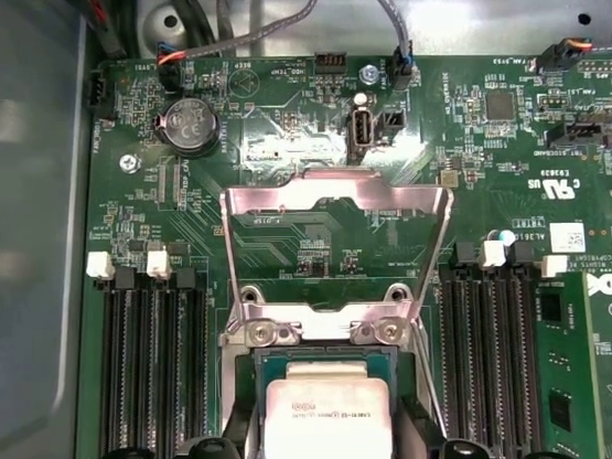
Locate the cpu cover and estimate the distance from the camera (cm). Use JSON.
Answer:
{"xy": [330, 184], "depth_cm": 11.2}

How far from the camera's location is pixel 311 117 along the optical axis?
173mm

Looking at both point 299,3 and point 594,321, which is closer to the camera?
point 594,321

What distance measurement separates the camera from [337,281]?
16.5cm

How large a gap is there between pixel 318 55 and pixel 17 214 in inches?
4.71

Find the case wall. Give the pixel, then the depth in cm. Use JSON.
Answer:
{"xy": [10, 235], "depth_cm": 12.5}

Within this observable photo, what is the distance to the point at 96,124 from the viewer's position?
0.558ft

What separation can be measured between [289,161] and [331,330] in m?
0.066

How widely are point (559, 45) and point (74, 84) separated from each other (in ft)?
0.602

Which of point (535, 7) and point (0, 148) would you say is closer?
point (0, 148)

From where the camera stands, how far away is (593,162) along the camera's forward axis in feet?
0.570

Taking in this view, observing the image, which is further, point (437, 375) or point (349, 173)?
point (437, 375)

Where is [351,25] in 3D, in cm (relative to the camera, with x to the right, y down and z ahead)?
(2.0, -9.0, 19.3)

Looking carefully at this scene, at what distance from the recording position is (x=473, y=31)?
19.4 cm

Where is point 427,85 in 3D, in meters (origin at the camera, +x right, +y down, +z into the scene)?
(0.049, -0.058, 0.176)

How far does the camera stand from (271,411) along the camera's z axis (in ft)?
0.483

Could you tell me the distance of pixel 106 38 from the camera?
0.533 ft

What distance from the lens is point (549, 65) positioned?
0.571 feet

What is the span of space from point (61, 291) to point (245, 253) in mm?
66
